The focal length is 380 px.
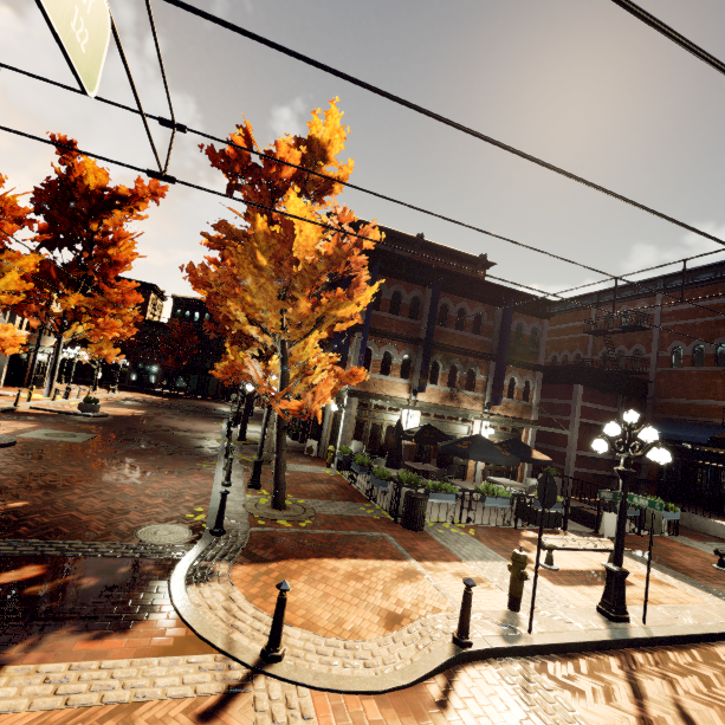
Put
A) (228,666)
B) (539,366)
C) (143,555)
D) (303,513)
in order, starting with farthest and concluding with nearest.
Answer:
(539,366) → (303,513) → (143,555) → (228,666)

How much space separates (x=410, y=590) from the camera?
6.56 metres

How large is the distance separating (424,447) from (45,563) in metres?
14.3

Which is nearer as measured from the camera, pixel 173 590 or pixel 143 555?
pixel 173 590

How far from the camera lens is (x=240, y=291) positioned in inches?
348

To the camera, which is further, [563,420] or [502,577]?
[563,420]

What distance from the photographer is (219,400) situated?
5227cm

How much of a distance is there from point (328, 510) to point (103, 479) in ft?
20.4

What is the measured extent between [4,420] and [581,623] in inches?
843

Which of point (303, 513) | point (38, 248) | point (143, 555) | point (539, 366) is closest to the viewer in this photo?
point (143, 555)

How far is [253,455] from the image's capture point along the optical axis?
1606 cm

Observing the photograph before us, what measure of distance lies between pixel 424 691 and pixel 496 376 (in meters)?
15.4

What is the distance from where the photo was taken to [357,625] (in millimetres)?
5483

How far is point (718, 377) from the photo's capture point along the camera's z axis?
18.1 m

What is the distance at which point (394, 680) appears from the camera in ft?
14.6

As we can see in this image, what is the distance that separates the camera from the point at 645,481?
2009cm

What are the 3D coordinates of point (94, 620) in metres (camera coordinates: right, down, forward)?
(-3.37, 3.23, 4.71)

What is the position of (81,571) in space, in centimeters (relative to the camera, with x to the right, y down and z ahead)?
(-429, 318, 572)

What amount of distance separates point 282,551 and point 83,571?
3155 millimetres

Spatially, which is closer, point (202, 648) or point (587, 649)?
point (202, 648)

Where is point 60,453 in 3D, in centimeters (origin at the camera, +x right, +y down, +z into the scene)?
(-982, 296, 1225)

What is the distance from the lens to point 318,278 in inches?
375

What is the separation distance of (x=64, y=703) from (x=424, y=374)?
1461 cm
